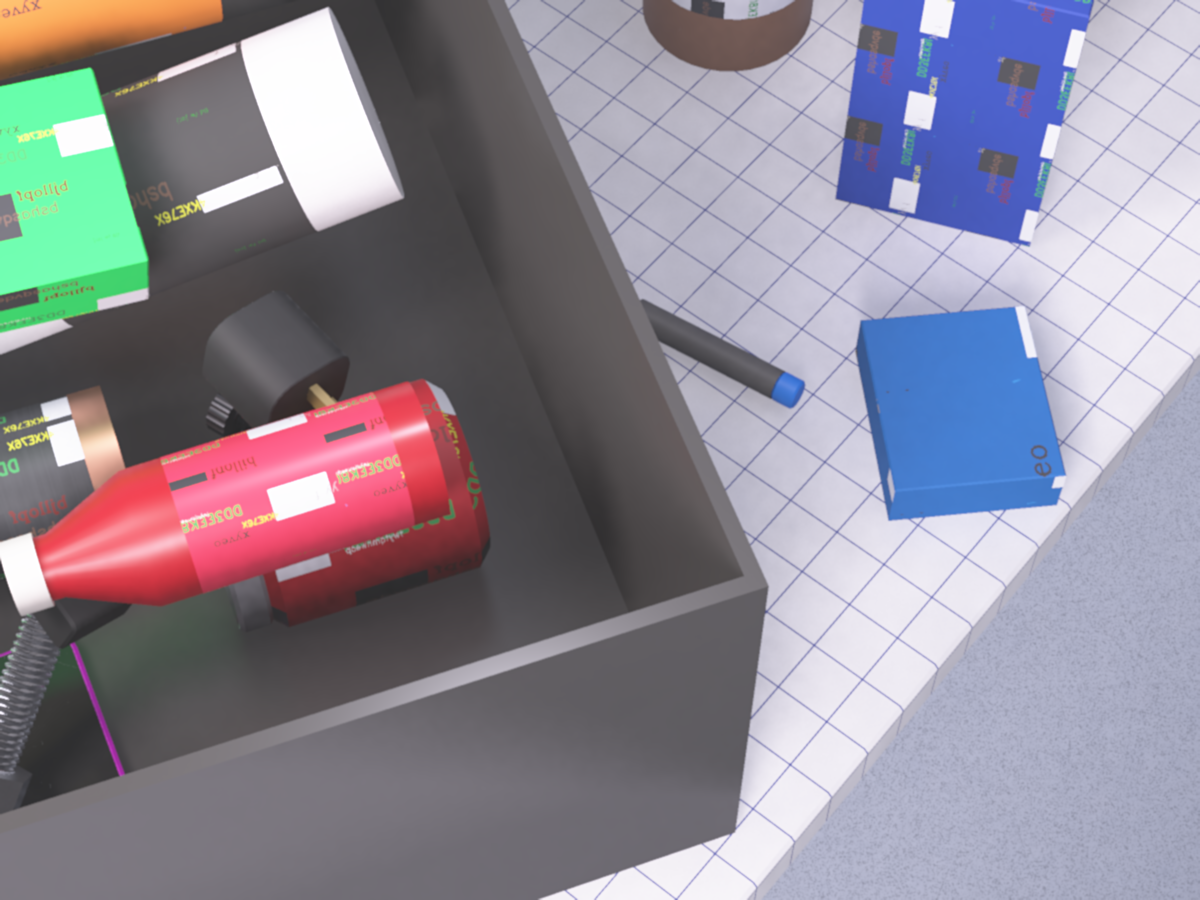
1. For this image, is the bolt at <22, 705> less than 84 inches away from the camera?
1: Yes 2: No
1
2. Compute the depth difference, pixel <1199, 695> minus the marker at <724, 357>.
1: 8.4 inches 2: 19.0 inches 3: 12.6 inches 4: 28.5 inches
4
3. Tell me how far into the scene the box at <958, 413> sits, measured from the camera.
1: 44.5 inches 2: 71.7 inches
1
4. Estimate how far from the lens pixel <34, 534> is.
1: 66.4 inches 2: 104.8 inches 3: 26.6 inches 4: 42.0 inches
4
